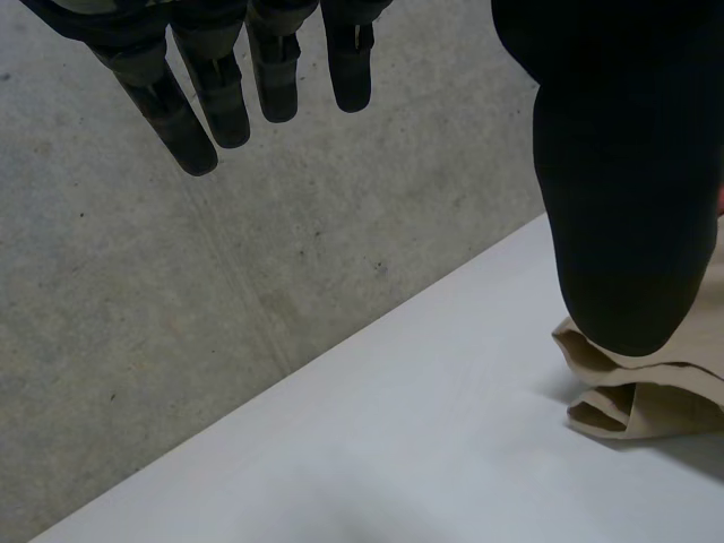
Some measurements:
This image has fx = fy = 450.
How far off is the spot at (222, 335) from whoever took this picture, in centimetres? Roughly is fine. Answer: About 61 centimetres from the camera.
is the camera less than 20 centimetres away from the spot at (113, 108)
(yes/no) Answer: no
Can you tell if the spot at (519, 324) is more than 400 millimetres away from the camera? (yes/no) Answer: yes
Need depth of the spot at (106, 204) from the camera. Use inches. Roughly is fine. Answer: 21 inches or so.
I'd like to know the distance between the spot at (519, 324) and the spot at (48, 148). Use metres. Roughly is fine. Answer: I'd say 0.57 metres.
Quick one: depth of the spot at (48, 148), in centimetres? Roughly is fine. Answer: About 50 centimetres from the camera.
